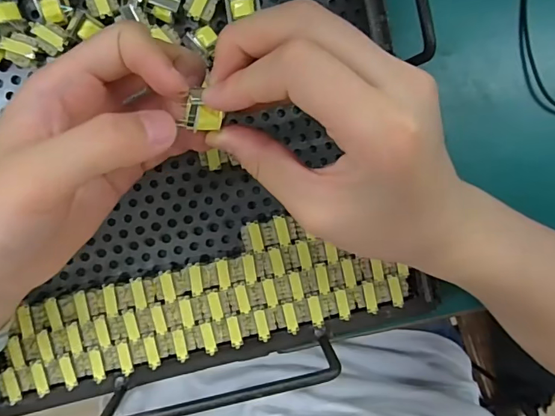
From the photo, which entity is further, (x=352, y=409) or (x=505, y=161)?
(x=352, y=409)

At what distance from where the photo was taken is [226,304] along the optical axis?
27.7cm

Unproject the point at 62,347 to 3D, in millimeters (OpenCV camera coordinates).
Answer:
(-125, 81, 270)

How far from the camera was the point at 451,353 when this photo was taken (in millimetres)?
464

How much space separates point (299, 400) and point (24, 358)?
222mm

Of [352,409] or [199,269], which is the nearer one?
[199,269]

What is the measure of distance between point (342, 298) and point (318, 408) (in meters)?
0.158

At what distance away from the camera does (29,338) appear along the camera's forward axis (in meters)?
0.267

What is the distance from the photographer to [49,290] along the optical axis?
0.915 ft

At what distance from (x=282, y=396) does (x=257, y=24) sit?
1.073 ft

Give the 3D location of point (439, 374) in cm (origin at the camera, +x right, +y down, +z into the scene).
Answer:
(15.4, 15.7, 44.7)

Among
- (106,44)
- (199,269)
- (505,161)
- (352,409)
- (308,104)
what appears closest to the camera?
(308,104)

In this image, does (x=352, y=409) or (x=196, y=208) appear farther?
(x=352, y=409)

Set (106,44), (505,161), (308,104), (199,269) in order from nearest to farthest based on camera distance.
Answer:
(308,104) → (106,44) → (199,269) → (505,161)

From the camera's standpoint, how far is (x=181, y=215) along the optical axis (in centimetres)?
28.2

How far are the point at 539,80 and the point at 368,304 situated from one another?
185 mm

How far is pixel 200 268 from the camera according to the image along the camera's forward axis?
27.1cm

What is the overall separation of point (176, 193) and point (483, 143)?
208 millimetres

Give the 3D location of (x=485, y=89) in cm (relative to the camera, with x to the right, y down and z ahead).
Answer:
(13.6, -7.8, 29.6)

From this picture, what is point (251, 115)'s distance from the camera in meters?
0.196

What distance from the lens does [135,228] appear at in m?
0.280

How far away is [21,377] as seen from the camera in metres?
0.270

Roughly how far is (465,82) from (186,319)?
0.759 ft
